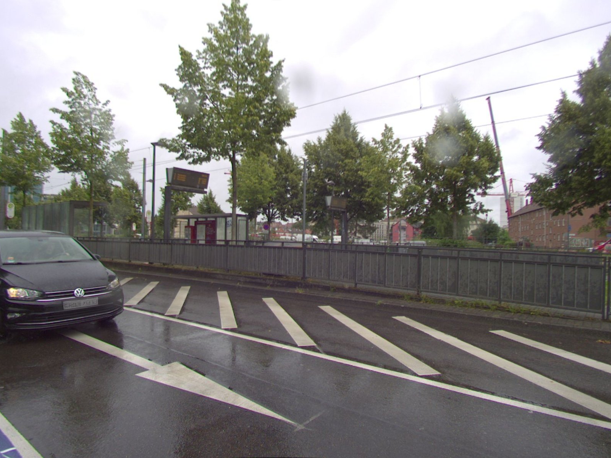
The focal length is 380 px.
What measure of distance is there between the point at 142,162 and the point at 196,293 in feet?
92.3

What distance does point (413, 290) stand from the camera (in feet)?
25.6

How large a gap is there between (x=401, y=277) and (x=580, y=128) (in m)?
23.4

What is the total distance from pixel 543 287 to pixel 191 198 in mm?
29159

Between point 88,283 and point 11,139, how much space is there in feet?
76.0

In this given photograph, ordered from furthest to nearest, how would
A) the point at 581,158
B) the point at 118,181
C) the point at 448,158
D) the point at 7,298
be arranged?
the point at 448,158 → the point at 581,158 → the point at 118,181 → the point at 7,298

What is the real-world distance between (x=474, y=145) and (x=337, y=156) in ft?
34.9

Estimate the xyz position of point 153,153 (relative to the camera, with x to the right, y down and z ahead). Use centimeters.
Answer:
(-568, -274, 1386)

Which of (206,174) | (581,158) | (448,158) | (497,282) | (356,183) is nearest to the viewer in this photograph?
(497,282)

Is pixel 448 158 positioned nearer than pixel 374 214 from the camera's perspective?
Yes

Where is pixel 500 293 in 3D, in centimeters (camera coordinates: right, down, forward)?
(338, 110, 691)

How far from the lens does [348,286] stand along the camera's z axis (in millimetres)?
8578

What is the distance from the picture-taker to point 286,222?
43.2 meters

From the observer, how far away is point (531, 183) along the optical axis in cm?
2752

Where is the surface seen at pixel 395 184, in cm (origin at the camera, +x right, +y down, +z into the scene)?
(462, -227, 2019)

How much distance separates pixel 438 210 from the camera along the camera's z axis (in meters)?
32.7

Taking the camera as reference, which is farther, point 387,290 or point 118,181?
point 118,181

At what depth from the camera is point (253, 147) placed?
35.7 ft

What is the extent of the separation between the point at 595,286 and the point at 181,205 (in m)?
29.6

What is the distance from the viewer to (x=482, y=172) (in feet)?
91.7

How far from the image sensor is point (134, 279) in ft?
41.1

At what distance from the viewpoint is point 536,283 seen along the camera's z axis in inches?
261

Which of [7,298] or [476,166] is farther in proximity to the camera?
[476,166]
